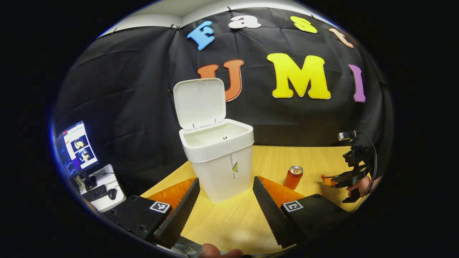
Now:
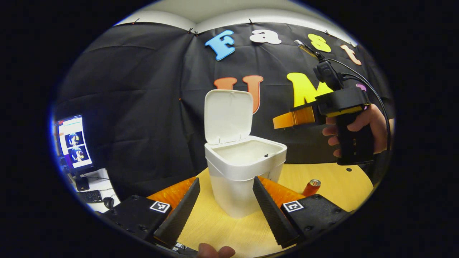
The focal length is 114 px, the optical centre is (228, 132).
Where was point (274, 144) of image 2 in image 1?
[242, 126]
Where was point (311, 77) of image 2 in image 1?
[294, 56]
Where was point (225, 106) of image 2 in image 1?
[195, 95]
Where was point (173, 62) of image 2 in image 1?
[158, 58]
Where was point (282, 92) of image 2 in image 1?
[263, 73]
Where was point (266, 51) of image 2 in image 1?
[245, 36]
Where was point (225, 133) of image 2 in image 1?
[199, 119]
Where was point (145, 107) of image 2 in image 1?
[138, 103]
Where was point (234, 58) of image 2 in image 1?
[215, 46]
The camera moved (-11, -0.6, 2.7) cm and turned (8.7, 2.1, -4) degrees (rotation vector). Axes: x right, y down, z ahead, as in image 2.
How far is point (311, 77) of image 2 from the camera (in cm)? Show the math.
In image 1: (294, 56)
Lens distortion: too large to triangulate
Depth by eye ≈ 47.0 cm
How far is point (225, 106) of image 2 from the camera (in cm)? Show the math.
In image 1: (195, 95)
Lens distortion: too large to triangulate
Depth by eye ≈ 35.0 cm
